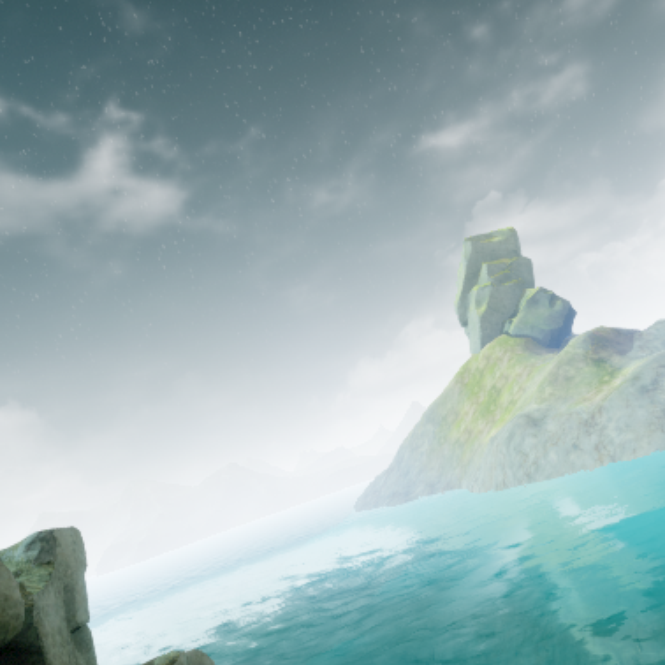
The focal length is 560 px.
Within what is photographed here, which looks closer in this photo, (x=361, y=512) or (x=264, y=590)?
(x=264, y=590)

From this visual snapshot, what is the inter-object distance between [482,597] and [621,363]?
18289 mm

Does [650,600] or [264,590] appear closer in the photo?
[650,600]

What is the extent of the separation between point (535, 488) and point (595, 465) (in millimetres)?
3915

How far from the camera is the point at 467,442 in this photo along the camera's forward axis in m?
52.0

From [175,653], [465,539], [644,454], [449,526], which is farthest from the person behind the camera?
[449,526]

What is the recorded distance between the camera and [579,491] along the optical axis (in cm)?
3047

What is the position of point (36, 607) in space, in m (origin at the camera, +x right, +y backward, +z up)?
(-7.41, -13.71, -6.90)

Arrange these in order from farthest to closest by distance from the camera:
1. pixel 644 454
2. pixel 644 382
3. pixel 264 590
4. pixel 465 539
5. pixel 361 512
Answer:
pixel 361 512 > pixel 264 590 > pixel 465 539 > pixel 644 382 > pixel 644 454

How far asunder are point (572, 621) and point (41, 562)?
19.6 metres

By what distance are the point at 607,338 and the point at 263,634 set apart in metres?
37.5

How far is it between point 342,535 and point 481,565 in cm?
2792

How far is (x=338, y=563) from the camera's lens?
172 ft

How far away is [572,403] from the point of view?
119ft

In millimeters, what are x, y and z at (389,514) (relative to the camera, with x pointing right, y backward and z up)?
(5281, -52238, -17054)

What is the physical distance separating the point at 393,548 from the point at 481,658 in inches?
864

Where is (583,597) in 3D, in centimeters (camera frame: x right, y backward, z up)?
(1006, -2271, -1069)

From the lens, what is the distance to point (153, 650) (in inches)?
1979

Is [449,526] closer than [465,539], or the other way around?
[465,539]

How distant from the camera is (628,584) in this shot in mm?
21939

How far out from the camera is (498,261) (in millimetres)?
67028

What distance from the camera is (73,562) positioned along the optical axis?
54.6 ft

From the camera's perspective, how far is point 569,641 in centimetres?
2190
